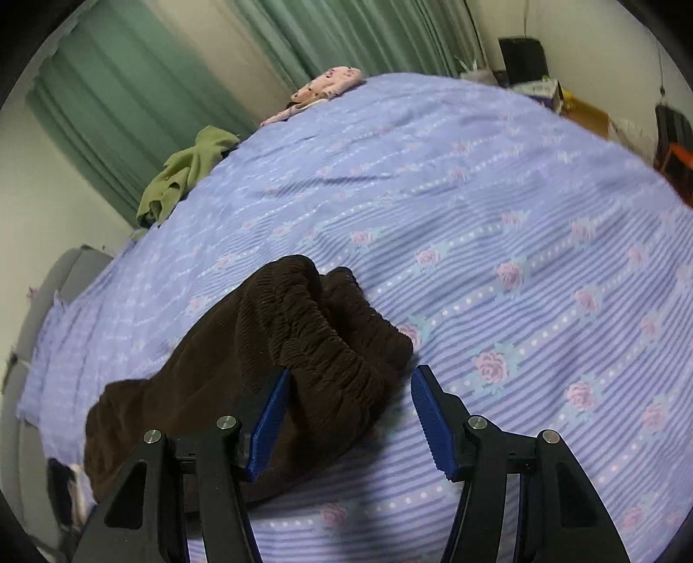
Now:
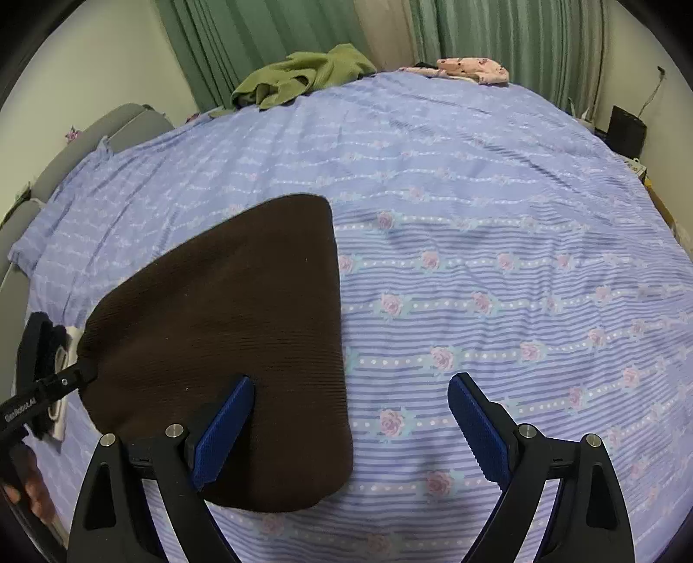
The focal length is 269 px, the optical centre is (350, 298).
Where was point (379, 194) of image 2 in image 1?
[176, 317]
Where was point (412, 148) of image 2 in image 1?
[212, 242]
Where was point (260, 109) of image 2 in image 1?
[158, 226]
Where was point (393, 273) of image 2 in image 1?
hidden
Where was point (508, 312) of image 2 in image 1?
hidden
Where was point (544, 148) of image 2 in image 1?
[361, 142]
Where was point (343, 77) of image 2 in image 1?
[209, 163]
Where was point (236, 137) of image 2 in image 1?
[133, 272]
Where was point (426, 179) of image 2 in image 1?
[209, 279]
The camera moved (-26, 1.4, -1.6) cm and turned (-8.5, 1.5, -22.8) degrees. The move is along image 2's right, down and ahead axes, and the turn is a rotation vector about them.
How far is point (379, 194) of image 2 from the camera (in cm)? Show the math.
Same point in image 1: (176, 317)
Lens distortion: too large to triangulate
Depth by eye ≈ 31.2 cm
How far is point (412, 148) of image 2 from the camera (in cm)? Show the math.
Same point in image 1: (212, 242)
Lens distortion: too large to triangulate
Depth by eye ≈ 36.4 cm
